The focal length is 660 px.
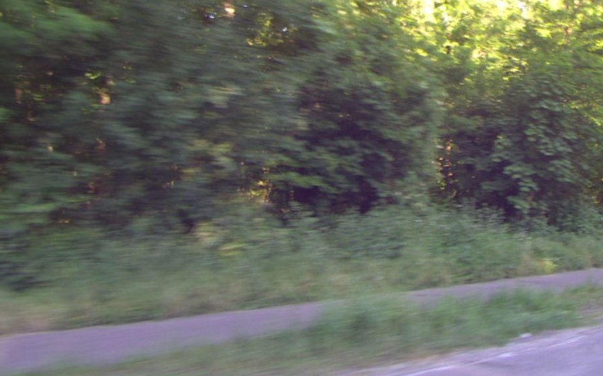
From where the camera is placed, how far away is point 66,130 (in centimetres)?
1019

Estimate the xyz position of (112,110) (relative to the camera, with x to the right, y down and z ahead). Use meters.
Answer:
(-2.50, -0.99, 8.95)

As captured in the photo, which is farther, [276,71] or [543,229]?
[543,229]

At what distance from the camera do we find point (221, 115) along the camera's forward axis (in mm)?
11266

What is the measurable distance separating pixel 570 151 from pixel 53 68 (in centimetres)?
1406

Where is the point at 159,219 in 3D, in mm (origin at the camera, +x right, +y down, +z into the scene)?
(-2148, 459, 10247)

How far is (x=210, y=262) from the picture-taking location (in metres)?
9.57

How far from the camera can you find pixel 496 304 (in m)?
9.17

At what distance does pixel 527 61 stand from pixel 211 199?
8582mm

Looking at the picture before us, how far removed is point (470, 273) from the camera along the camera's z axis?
40.3 ft

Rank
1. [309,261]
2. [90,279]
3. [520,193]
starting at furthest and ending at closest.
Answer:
[520,193]
[309,261]
[90,279]

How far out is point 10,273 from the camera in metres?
8.72

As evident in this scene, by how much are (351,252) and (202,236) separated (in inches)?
117

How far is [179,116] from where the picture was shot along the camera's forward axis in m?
9.17

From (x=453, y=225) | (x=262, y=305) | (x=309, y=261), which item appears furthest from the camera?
(x=453, y=225)

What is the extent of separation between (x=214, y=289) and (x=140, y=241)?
4.05 feet

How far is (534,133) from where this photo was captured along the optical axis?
15.6 m

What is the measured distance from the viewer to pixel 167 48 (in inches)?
401

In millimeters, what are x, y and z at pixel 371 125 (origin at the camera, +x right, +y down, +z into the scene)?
(1497, -1280, 13907)

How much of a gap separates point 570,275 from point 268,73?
25.6 ft

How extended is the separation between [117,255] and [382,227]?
516cm

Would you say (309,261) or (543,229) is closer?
(309,261)

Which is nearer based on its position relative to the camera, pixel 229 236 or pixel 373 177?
pixel 229 236
